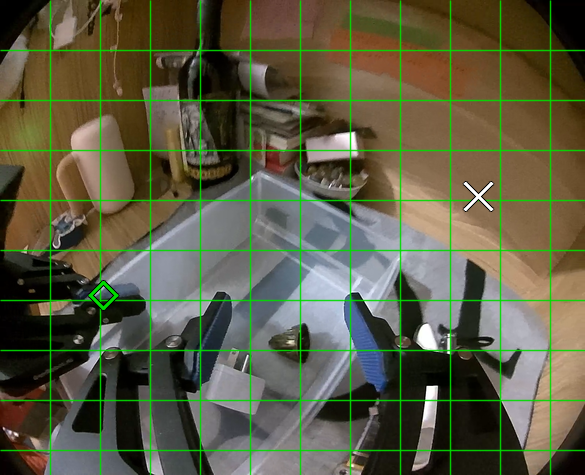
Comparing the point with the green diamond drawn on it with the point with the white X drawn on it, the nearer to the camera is the point with the green diamond drawn on it.
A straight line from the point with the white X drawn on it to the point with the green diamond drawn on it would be four hundred fifty-six millimetres long.
